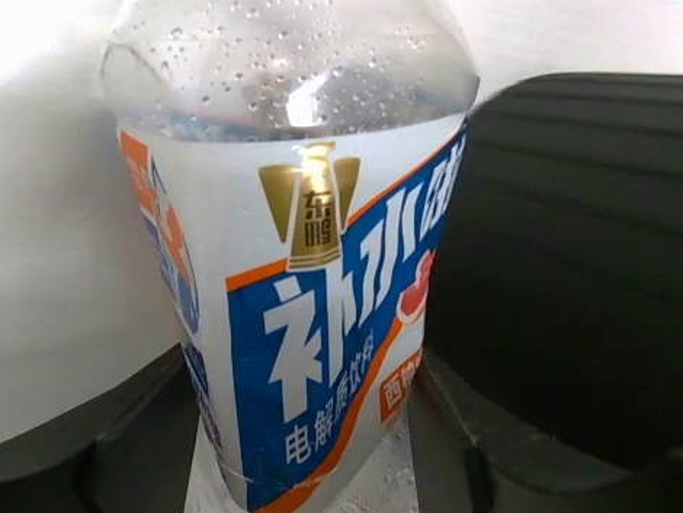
- Checking: how far is the blue-white label at (307, 303) from my camera right now (inches)? A rough figure will do.
- 4 inches
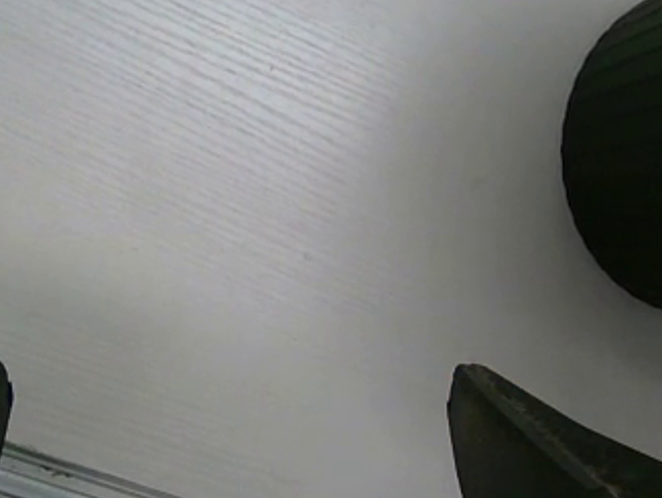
- Checking: how far is pixel (571, 324) from my camera right now (inches)? A rough figure will do.
- 17 inches
